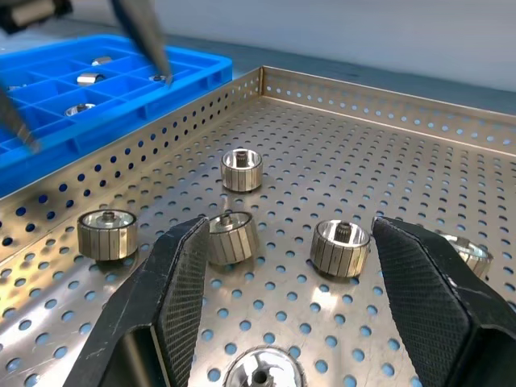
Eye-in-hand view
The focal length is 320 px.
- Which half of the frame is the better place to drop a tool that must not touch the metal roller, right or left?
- Left
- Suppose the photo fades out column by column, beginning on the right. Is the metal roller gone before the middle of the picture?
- Yes
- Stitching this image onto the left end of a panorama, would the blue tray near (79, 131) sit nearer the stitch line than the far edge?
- No
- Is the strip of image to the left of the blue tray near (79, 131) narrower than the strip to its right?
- Yes
